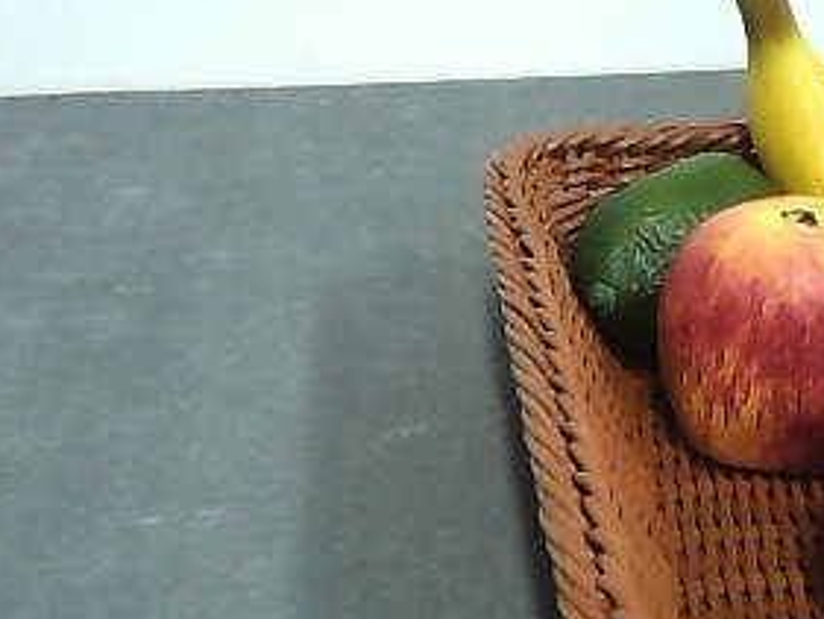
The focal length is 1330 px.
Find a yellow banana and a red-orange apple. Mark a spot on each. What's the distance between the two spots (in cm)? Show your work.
Yellow banana: pixel (819, 145), depth ≈ 40.9 cm
Red-orange apple: pixel (787, 291), depth ≈ 32.8 cm
Offset in the image plane ≈ 6.0 cm
Depth offset = 40.9 − 32.8 = 8.1 cm
Straight-line distance = √(offset in the image plane² + depth offset²) = √(6.0² + 8.1²) = 10.1 cm
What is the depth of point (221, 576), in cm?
34.4
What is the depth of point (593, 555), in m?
0.247
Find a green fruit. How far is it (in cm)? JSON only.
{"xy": [626, 247], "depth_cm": 39.2}
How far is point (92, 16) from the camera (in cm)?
67.3
